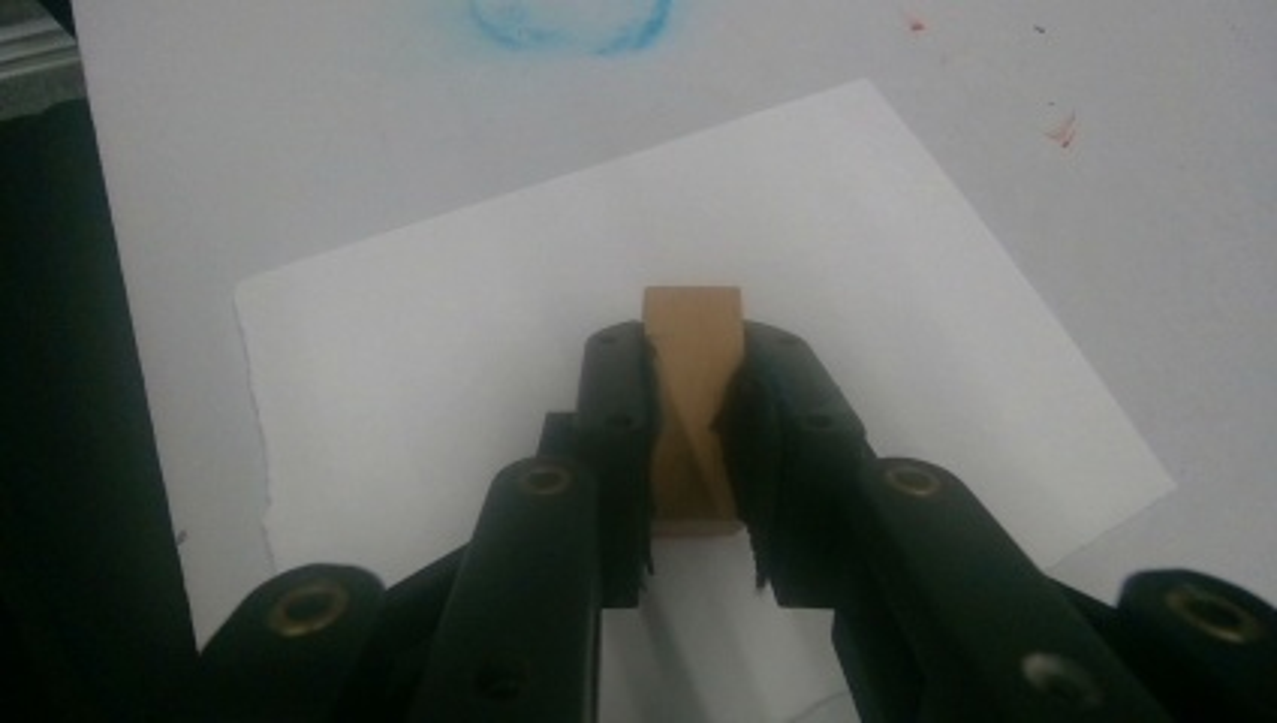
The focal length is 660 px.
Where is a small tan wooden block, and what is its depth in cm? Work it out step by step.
Position in the image: (694, 396)
Opposite edges: (694, 287), (694, 534)
Apparent span = 534 − 287 = 247 px
Real span ≈ 3.6 cm
Distance from the camera = focal length × real span ÷ apparent span = 660 × 3.6 ÷ 247 = 9.6 cm
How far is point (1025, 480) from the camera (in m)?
0.117
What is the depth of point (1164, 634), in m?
0.057
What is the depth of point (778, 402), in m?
0.083
